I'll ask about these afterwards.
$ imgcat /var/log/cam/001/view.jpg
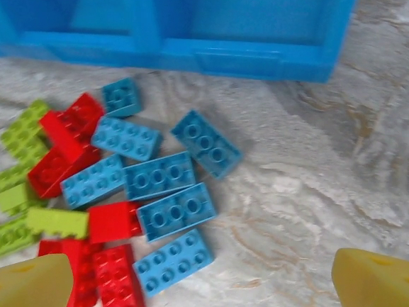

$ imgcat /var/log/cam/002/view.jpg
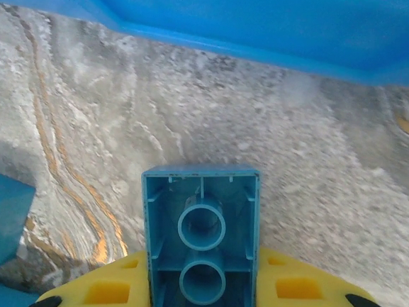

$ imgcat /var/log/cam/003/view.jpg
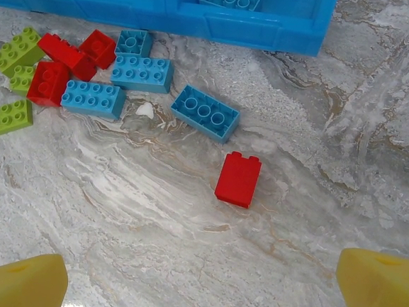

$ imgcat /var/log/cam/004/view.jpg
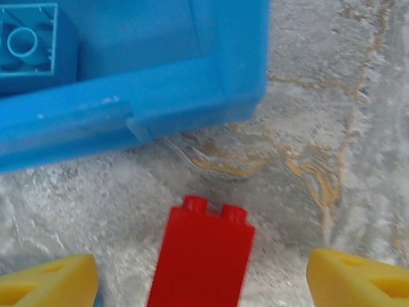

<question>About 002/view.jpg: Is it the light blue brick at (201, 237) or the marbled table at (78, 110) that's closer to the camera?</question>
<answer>The light blue brick.</answer>
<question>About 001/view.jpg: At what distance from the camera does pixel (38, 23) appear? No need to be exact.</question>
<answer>Roughly 29 cm.</answer>
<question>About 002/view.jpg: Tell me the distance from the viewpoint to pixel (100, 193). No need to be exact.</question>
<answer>Roughly 10 cm.</answer>
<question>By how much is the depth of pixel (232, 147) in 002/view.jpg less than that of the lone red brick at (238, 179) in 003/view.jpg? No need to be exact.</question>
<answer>14 cm.</answer>
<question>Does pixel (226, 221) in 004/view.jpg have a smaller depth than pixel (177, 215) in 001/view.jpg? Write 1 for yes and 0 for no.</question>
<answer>1</answer>
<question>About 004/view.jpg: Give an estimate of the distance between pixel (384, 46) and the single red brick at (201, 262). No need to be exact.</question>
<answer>Roughly 13 cm.</answer>
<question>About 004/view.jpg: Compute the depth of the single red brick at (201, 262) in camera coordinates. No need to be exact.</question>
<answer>Roughly 10 cm.</answer>
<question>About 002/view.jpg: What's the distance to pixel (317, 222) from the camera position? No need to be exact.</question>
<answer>Roughly 10 cm.</answer>
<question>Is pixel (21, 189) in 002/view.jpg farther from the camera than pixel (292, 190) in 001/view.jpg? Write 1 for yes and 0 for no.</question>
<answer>0</answer>
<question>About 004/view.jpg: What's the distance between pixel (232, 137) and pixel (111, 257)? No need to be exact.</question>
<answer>Roughly 8 cm.</answer>
